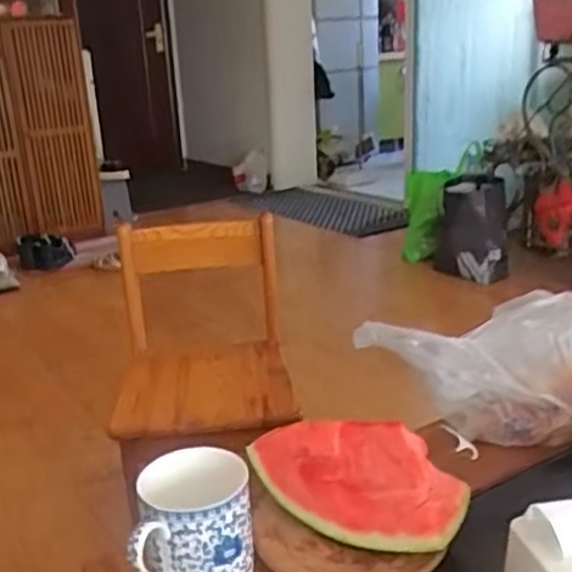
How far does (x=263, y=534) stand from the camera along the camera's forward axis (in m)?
0.65

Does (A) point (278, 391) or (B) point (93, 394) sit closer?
(A) point (278, 391)

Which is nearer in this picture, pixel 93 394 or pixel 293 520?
pixel 293 520

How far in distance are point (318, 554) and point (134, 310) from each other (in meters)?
0.92

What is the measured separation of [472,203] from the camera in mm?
2705

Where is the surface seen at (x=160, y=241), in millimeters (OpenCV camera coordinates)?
(-248, -87, 1417)

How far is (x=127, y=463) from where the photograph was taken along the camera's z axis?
4.814 feet

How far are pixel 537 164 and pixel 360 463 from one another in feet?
7.99

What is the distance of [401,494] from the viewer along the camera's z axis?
60.2cm

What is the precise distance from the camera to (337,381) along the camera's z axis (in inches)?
73.10

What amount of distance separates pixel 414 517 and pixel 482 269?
7.338 feet

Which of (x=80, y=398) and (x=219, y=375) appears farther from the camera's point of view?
(x=80, y=398)

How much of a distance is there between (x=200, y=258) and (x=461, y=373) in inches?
30.09

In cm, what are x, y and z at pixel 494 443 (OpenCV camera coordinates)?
(23.2, 17.5, 80.0)

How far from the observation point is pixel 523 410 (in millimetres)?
814

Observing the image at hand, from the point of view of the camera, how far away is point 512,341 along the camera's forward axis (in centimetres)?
81.9

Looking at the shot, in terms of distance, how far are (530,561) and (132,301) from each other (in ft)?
3.48

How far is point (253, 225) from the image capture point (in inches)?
56.69

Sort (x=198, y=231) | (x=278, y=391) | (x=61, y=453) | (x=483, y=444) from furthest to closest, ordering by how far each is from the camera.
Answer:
(x=61, y=453) > (x=198, y=231) > (x=278, y=391) > (x=483, y=444)

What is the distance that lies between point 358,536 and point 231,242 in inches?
35.30

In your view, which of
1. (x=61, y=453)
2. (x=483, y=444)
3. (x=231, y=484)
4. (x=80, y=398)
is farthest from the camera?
(x=80, y=398)

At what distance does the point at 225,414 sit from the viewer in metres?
1.24

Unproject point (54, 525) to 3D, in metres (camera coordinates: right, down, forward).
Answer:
(-0.463, 0.478, 1.409)
